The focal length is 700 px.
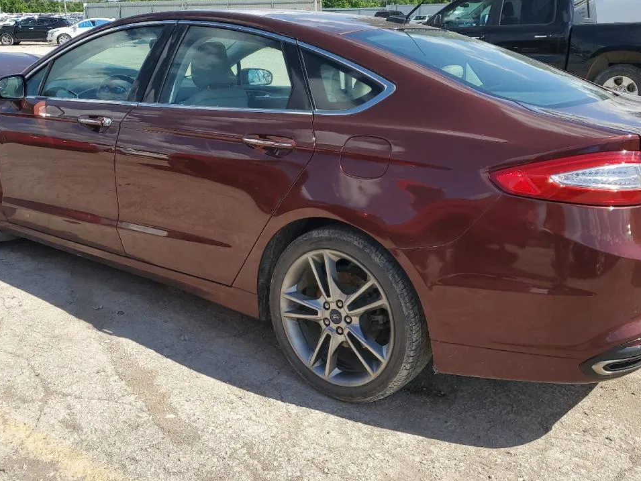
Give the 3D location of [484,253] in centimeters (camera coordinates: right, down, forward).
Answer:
(58, 5, 246)

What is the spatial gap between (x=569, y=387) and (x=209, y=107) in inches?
83.1

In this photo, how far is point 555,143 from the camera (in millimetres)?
2365

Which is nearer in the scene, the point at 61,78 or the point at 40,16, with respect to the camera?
the point at 61,78

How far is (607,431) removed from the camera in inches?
110

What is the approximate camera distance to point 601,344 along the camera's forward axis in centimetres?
241

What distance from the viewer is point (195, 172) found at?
3.28m

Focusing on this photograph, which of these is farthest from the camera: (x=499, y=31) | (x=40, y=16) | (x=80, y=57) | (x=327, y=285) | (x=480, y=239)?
(x=40, y=16)

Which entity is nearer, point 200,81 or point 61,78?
point 200,81

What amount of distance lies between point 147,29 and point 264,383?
2013 millimetres

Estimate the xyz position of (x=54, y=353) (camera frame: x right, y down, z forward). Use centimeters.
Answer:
(-131, 56, 343)

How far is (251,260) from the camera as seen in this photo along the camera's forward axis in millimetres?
3180

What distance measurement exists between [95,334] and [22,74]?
73.9 inches

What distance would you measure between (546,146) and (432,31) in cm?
157

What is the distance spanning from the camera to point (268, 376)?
10.7 feet

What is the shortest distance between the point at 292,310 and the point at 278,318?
0.09m

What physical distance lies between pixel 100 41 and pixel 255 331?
6.26ft

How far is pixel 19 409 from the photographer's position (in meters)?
2.95

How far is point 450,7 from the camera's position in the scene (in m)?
11.5

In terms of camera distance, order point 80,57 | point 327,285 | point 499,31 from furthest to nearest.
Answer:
1. point 499,31
2. point 80,57
3. point 327,285

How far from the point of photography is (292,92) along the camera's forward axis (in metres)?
3.05

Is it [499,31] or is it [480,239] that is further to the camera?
[499,31]

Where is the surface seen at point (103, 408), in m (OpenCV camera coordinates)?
(-0.92, 0.71, 2.97)
